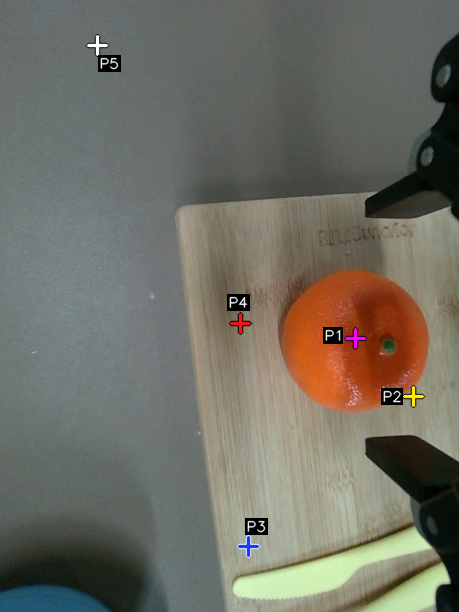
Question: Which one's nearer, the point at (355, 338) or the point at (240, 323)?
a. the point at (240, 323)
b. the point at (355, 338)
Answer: b

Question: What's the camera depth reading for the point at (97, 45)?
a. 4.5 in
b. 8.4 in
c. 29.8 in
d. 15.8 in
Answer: b

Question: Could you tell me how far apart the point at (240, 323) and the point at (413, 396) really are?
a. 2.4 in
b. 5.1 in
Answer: b

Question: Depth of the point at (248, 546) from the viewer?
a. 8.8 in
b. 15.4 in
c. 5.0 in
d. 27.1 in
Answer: a

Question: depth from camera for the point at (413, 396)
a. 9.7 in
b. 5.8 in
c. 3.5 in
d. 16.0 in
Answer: a

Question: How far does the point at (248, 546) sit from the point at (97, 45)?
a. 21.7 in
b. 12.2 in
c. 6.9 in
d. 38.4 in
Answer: b

